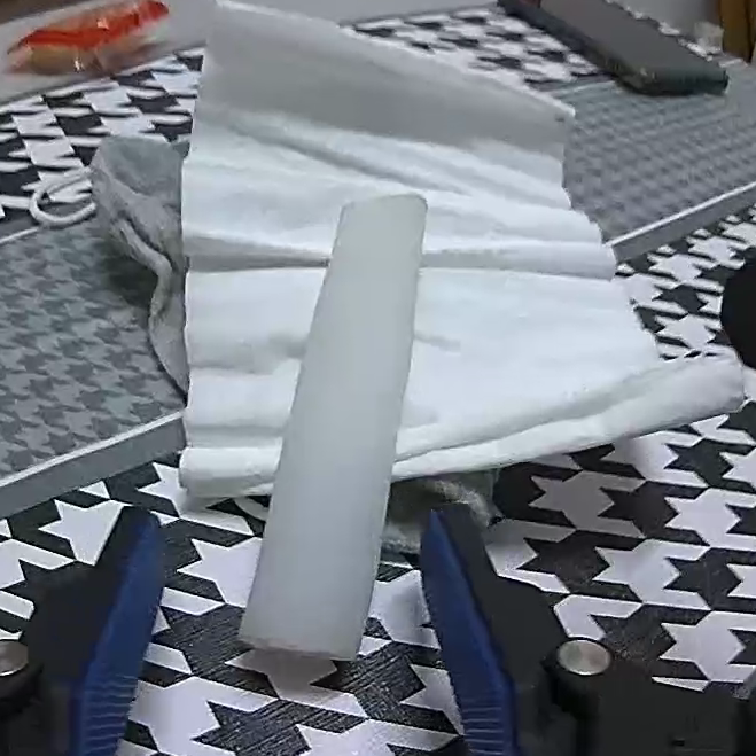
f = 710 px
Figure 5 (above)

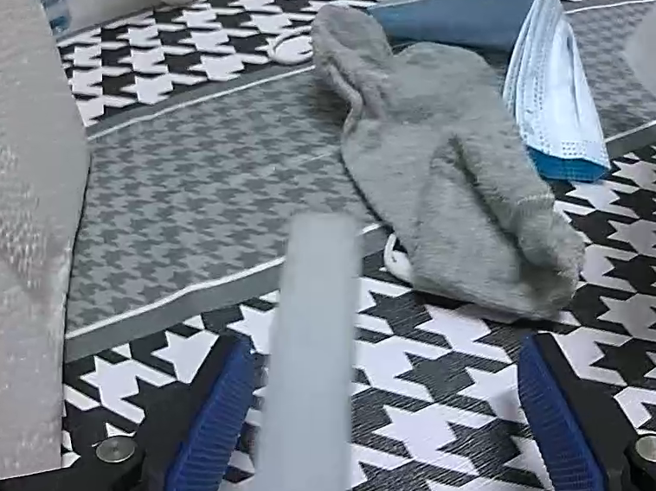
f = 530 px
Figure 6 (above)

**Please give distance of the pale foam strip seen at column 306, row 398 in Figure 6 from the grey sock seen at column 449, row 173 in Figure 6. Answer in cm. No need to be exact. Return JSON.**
{"answer_cm": 8}

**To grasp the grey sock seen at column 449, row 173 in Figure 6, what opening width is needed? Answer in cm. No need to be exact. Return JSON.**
{"answer_cm": 6}

